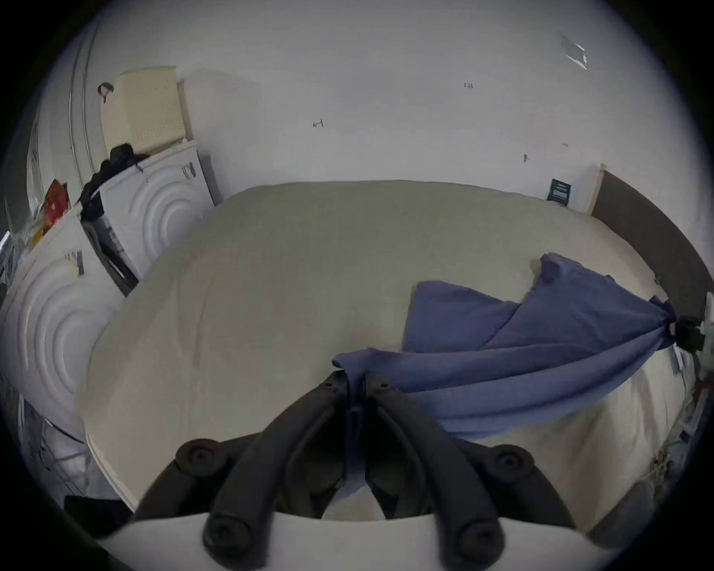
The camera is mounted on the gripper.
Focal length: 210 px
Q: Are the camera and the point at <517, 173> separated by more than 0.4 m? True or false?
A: True
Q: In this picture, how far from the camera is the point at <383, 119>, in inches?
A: Approximately 26.9 in
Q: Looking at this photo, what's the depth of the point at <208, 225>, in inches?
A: Approximately 23.9 in
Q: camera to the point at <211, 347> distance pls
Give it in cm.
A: Approximately 26.6 cm
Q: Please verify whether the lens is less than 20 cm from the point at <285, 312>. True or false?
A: False
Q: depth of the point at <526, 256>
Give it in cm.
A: Approximately 38.3 cm
